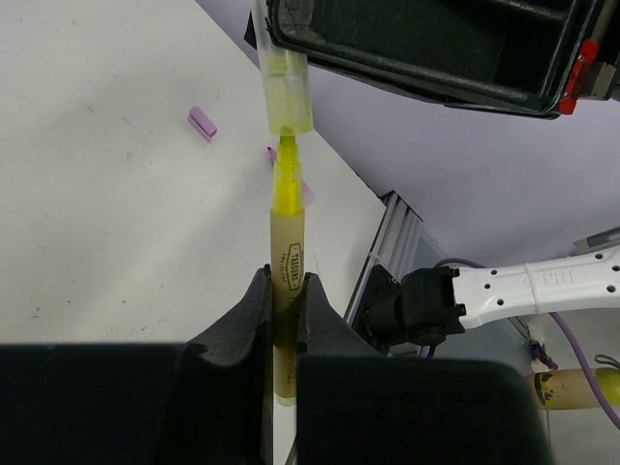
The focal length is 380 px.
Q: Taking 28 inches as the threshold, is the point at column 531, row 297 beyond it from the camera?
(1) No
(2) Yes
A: 1
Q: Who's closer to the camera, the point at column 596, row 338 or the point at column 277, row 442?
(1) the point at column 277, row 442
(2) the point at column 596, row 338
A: 1
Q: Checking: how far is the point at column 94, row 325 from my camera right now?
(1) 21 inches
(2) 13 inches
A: 2
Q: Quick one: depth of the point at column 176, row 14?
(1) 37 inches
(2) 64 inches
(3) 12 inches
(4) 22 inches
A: 4
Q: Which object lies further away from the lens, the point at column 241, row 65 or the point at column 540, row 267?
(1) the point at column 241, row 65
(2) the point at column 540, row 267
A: 1
